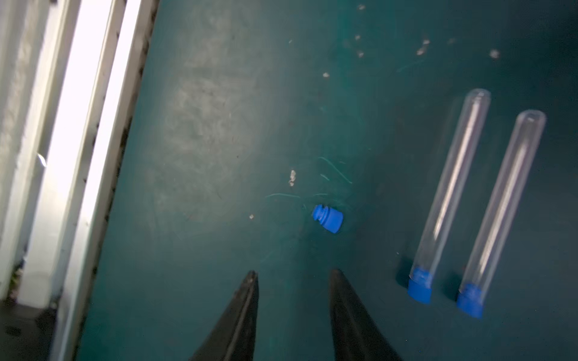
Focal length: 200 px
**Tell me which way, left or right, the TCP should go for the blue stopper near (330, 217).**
right

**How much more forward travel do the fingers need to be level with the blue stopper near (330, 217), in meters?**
0.065

